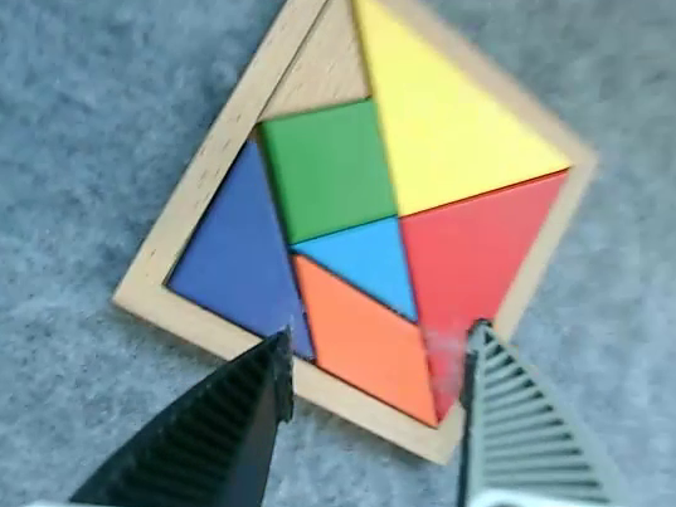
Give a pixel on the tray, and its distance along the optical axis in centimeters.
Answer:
(202, 189), 15.4 centimeters

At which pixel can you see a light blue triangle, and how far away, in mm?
(368,258), 173 mm

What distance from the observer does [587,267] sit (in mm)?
217

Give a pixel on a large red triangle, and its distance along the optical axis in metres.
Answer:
[481,245], 0.188 metres

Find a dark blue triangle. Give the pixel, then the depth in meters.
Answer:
(236, 258), 0.158 meters

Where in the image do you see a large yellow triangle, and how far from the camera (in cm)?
(443,113), 18.0 cm

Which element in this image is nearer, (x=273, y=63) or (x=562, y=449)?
(x=562, y=449)

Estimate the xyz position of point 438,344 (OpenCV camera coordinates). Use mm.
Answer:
(32, 29, 184)

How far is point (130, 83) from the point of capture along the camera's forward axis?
0.501 ft

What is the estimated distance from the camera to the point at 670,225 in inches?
9.12

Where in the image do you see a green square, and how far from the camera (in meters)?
(330,170), 0.166 meters

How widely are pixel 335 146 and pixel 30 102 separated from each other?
81 mm

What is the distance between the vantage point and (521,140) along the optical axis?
192 millimetres

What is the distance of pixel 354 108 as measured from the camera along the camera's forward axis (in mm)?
168

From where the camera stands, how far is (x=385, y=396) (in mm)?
179

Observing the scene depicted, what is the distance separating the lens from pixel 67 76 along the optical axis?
0.147 meters

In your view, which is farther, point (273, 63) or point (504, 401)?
point (273, 63)

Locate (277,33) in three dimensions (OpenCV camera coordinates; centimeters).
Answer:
(-1.7, -6.1, 15.9)

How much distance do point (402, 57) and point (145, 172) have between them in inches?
3.27

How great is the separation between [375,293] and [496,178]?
0.186 ft

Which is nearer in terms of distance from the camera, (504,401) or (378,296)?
(504,401)

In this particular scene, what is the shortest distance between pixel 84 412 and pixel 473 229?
0.129 meters

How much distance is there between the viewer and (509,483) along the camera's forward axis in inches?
3.21
